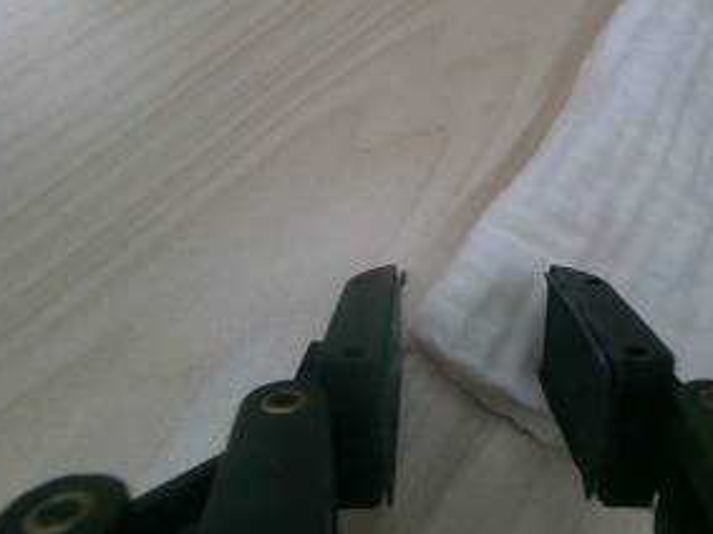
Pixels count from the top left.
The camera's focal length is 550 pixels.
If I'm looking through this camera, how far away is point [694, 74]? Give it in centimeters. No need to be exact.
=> Somewhere near 14 cm.
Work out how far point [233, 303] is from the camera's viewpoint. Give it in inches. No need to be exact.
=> Around 4 in.
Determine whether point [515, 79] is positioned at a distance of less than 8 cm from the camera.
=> No.
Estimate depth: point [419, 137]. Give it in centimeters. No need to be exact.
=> Its depth is about 13 cm.
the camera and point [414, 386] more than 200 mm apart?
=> No.
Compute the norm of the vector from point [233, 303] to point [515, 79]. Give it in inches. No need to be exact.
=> Just about 4 in.
